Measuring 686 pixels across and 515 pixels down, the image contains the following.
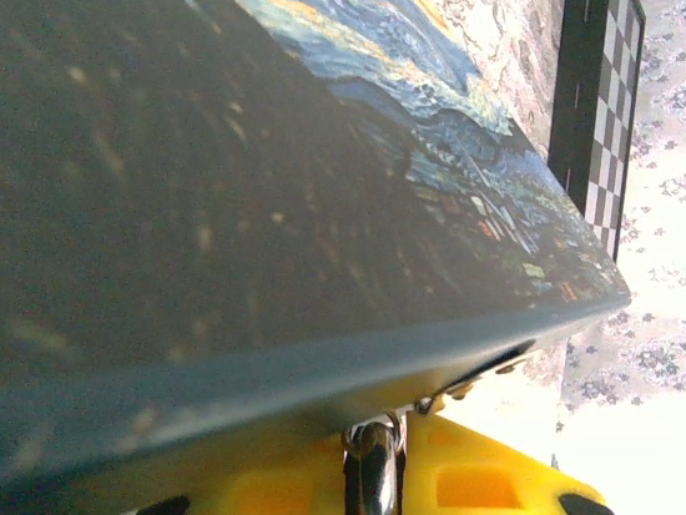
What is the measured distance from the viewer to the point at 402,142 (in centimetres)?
8.2

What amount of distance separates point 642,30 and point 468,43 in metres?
0.376

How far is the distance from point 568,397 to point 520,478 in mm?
668

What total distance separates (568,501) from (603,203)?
1.687 feet

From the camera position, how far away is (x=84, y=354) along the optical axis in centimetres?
3.8

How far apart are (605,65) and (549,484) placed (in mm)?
498

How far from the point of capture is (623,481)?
604 mm

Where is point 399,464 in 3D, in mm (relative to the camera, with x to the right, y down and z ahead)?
(8, 30, 71)

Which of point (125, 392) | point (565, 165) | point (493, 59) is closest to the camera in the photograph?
point (125, 392)

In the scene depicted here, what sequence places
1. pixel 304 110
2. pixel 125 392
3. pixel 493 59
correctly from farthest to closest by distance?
pixel 493 59, pixel 304 110, pixel 125 392

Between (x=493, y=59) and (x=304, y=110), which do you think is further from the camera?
(x=493, y=59)

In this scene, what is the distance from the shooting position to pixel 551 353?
0.569 meters

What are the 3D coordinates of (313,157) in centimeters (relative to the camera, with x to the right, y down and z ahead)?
(-0.4, -1.3, 6.4)

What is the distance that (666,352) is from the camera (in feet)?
1.927

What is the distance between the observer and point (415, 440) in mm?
79

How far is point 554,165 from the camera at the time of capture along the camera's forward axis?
0.454m

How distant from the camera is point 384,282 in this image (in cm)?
6.3

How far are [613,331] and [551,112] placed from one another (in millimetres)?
325

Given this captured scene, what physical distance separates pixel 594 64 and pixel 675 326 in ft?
1.134

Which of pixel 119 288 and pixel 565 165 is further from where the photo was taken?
pixel 565 165

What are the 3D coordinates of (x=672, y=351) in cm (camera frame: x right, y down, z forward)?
(40.4, 11.4, 58.3)

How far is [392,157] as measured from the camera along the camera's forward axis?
78mm

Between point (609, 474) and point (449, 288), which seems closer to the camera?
point (449, 288)
